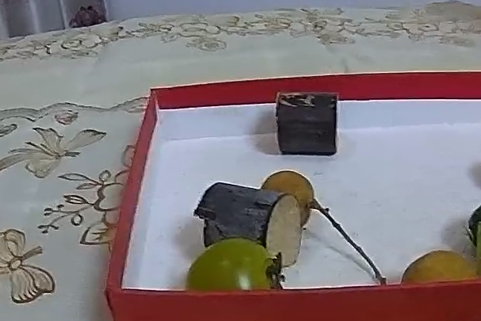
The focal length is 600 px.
Out of the green fruit near column 234, row 264 and the red-rimmed white tray near column 419, row 139, closest to the camera is the green fruit.
From the red-rimmed white tray near column 419, row 139 to the green fruit near column 234, row 264 it is 18.8 cm.
The longest measurement of the green fruit near column 234, row 264 is around 2.9 cm.
